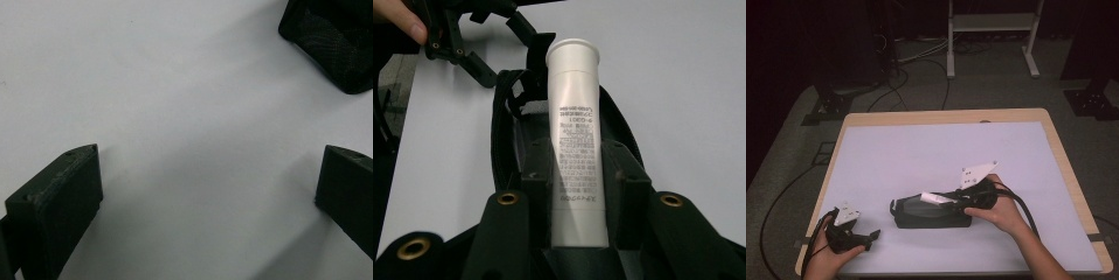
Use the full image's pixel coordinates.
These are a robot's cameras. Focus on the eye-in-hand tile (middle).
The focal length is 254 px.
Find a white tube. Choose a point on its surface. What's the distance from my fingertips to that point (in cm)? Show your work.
Where the fingertips would meet: at (569, 154), depth ≈ 11.2 cm
White tube: at (575, 140), depth ≈ 9.6 cm
Ahead = object depth − fingertip depth = 9.6 − 11.2 = -1.6 cm
Right of the fingertips ≈ 0.1 cm
Down from the fingertips ≈ -0.6 cm
Total distance = √(ahead² + right² + down²) = √((-1.6)² + 0.1² + (-0.6)²) = 1.7 cm
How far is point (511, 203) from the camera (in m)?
0.067
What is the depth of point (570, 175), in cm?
9.0
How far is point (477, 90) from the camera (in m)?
0.281
